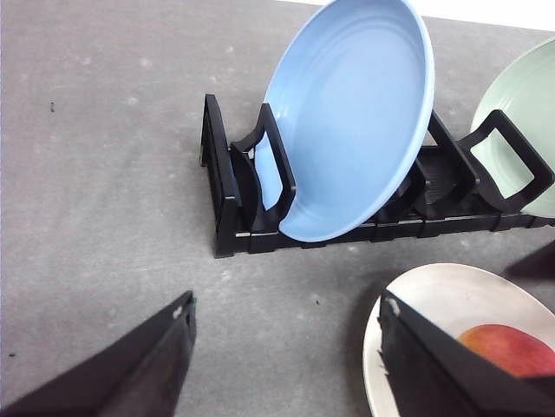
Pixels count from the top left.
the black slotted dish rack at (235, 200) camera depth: 0.283 metres.
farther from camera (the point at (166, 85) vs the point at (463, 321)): The point at (166, 85).
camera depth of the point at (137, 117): 0.420 metres.
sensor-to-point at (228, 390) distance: 0.276 metres.
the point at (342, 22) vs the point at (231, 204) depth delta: 0.052 metres.
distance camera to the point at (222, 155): 0.305 metres.
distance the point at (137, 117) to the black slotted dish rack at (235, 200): 0.205 metres.
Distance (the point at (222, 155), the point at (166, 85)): 0.209 metres.
